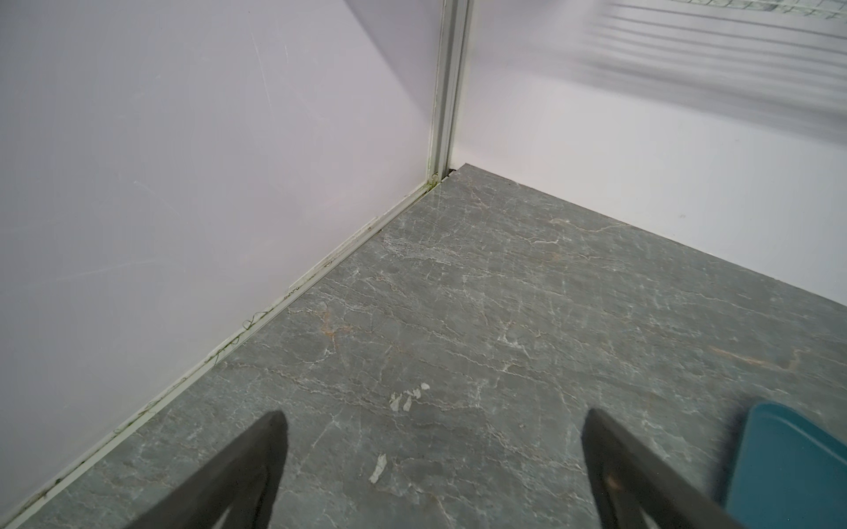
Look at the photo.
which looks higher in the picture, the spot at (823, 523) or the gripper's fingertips the gripper's fingertips
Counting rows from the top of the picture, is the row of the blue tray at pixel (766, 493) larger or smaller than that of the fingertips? larger
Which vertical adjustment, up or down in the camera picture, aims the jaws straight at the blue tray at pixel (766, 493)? down
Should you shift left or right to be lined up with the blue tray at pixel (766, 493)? right
